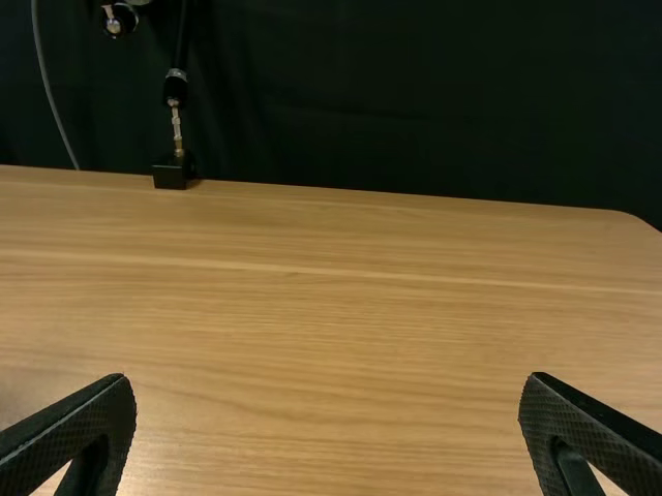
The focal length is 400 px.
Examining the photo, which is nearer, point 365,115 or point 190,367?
point 190,367

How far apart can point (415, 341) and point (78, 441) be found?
293mm

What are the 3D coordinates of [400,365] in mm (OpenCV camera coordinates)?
(59, 90, 313)

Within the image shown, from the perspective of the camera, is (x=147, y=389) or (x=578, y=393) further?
(x=147, y=389)

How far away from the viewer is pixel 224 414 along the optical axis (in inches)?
10.41

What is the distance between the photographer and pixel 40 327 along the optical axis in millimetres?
322

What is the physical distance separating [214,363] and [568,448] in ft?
0.87

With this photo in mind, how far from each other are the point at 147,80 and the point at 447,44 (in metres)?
0.48

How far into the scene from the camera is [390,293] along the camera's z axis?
39.3cm

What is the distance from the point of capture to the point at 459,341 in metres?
0.34

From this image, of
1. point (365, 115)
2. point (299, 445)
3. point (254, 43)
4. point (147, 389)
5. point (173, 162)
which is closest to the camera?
point (299, 445)

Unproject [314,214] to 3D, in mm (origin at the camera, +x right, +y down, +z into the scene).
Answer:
(-13, -47, 535)

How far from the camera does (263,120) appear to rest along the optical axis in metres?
0.68

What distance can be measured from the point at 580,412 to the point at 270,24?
0.67 m

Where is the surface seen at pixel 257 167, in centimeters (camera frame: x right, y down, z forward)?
(-12.1, -14.7, 72.2)

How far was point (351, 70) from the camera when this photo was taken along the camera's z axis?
2.089 ft

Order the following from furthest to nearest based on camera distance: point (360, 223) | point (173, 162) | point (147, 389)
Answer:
point (173, 162) > point (360, 223) > point (147, 389)

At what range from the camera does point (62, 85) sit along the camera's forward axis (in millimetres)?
651

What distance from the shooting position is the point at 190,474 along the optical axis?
22.8cm

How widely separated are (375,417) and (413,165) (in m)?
0.53

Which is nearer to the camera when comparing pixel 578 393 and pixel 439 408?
pixel 578 393

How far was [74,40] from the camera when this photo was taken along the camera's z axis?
0.62 metres

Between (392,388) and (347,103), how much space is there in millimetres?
503
